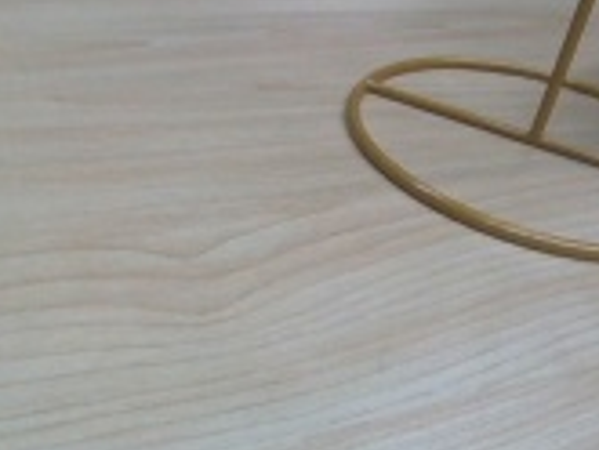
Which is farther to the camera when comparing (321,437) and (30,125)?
(30,125)

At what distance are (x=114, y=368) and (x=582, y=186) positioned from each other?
20.6 centimetres

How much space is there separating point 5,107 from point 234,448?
18.2 cm

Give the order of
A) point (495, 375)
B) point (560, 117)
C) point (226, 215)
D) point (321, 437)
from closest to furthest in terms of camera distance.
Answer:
point (321, 437) → point (495, 375) → point (226, 215) → point (560, 117)

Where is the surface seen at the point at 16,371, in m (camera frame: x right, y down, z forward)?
(-0.072, 0.038, 0.197)

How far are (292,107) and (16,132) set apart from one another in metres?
0.12

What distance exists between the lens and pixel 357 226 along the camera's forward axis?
27.5 cm

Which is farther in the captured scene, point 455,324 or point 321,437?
point 455,324

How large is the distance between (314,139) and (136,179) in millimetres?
80

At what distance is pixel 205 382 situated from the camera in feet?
0.68

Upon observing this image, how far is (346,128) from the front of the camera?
1.097ft

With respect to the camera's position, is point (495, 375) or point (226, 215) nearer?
point (495, 375)

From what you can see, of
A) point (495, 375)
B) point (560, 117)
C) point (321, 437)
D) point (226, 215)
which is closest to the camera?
point (321, 437)

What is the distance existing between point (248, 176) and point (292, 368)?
0.315 feet

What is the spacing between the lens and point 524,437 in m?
0.21

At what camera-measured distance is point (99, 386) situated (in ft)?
0.65

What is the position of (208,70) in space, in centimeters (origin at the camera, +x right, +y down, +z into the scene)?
(-4.3, -7.2, 36.0)

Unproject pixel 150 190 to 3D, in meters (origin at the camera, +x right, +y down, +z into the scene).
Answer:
(-0.052, -0.012, 0.272)

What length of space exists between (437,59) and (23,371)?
27.3cm

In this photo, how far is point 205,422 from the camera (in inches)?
7.68

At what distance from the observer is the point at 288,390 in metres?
0.21

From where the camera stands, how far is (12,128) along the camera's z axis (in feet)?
0.96

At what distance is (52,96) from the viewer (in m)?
0.32
